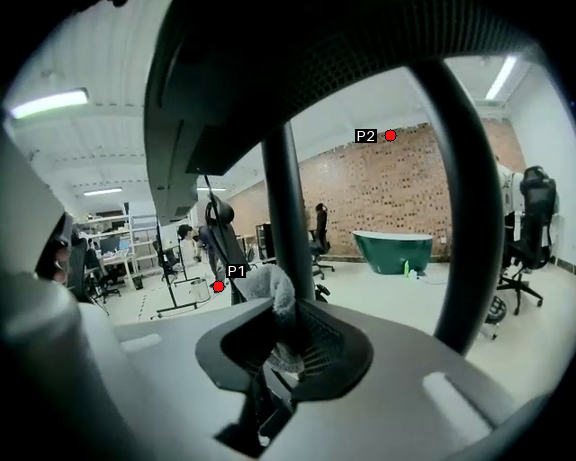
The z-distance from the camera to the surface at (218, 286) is 2.16 metres.
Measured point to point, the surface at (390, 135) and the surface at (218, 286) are 4.27 metres apart.
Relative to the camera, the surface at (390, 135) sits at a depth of 1.92 metres.
